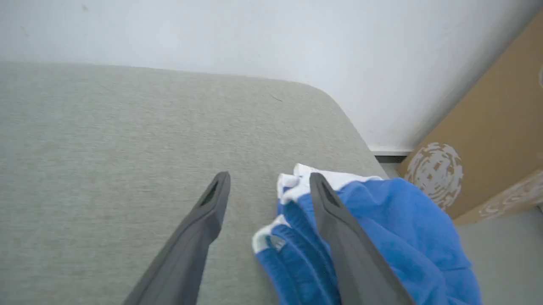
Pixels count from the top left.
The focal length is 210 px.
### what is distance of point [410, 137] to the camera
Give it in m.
0.769 m

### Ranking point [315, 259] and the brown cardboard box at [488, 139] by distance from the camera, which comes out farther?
the brown cardboard box at [488, 139]

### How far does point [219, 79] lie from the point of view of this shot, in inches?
13.9 in

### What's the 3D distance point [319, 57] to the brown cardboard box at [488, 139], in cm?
50.1 cm

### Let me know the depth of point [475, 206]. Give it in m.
0.547 m

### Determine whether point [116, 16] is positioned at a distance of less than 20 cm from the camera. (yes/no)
no

